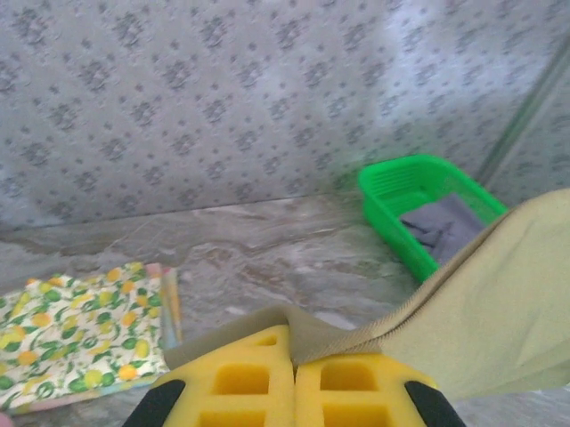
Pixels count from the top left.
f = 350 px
Compared with point x=386, y=329, point x=378, y=309 is farther from the lens by 56.0 centimetres.
From the lens, point x=333, y=272 is about 67.8 centimetres away.
Point x=58, y=140 is at a depth of 55.6 centimetres.
The depth of point x=65, y=66 is 48.5 centimetres.
The actual distance between point x=386, y=329 and point x=333, y=272 is close to 61.3 centimetres.
The range from the camera to point x=95, y=387 is 45.0 centimetres.
The z-distance from the camera to point x=211, y=131 is 62.7 centimetres.
